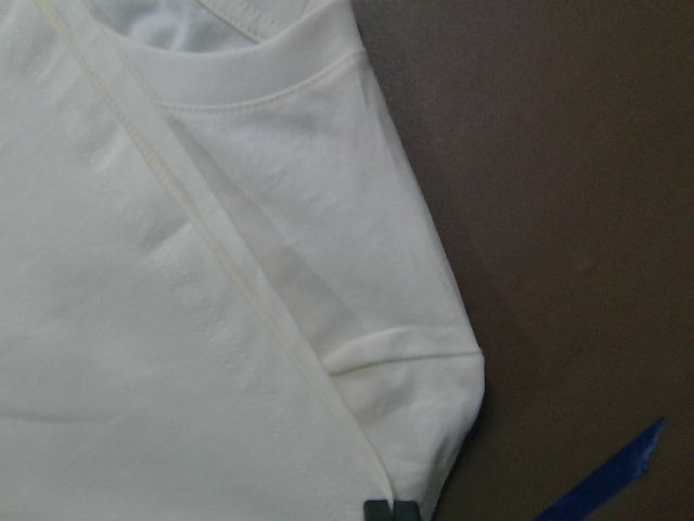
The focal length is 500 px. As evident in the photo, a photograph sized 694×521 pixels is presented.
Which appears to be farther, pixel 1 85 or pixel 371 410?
pixel 1 85

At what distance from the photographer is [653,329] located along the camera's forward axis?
170 mm

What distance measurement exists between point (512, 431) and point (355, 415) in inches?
2.13

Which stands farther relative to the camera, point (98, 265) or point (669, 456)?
point (98, 265)

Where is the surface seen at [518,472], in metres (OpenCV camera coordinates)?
(0.058, 0.072, 0.169)

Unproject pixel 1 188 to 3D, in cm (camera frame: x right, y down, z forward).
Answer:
(-13.5, -2.7, 19.4)

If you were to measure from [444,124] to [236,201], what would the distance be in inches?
3.18

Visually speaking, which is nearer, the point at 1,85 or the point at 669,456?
the point at 669,456

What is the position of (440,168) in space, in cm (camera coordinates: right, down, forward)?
(3.3, -3.3, 18.1)

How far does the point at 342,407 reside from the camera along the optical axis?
0.169 m

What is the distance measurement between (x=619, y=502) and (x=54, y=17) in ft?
0.899

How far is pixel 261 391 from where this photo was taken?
0.175 metres

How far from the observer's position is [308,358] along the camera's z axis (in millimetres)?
174

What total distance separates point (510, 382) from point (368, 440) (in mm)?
52

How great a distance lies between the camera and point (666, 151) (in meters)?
0.176

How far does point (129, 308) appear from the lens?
18.4cm

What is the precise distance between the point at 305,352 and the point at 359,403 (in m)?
0.025

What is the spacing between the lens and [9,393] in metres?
0.186

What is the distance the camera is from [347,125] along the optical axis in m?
0.183

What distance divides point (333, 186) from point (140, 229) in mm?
74

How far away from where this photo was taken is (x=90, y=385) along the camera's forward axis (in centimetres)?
18.3
